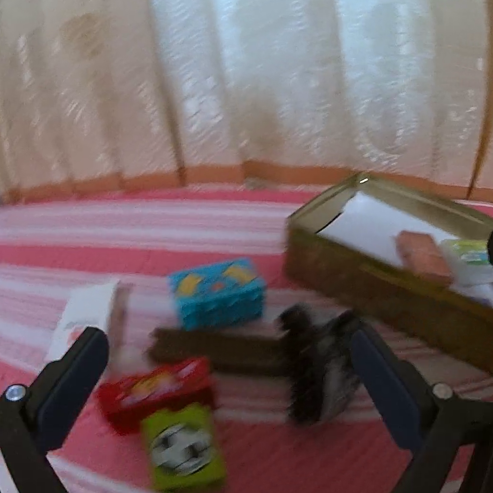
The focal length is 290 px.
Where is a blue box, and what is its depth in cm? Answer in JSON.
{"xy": [217, 293], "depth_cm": 19.7}
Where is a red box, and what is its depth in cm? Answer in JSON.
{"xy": [157, 394], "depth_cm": 13.1}
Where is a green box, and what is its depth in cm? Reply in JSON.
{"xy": [184, 448], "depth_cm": 10.7}
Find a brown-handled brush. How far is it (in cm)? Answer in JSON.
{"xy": [275, 357], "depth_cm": 16.8}
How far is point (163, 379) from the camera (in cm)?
13.9
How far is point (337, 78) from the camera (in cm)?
32.1
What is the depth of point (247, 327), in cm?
21.0
